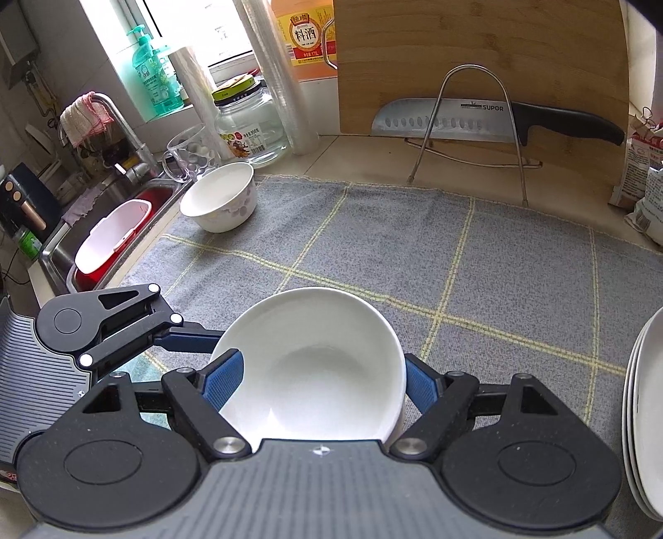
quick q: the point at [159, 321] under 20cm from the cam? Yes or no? Yes.
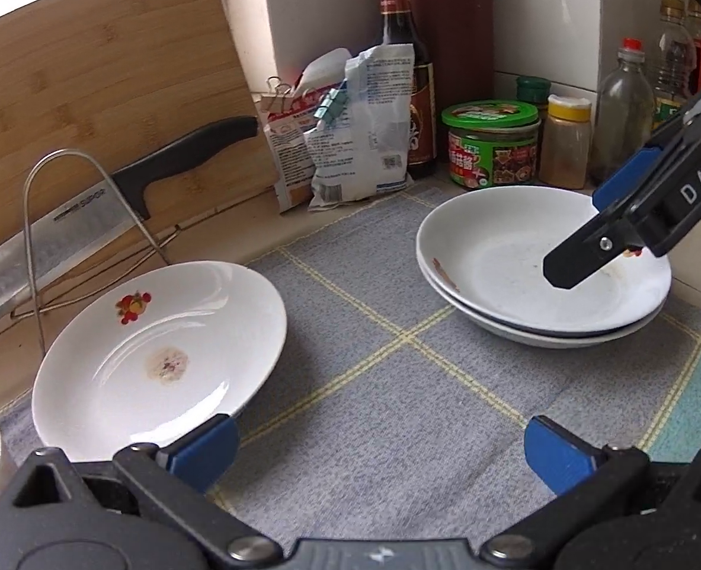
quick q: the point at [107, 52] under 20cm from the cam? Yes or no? No.
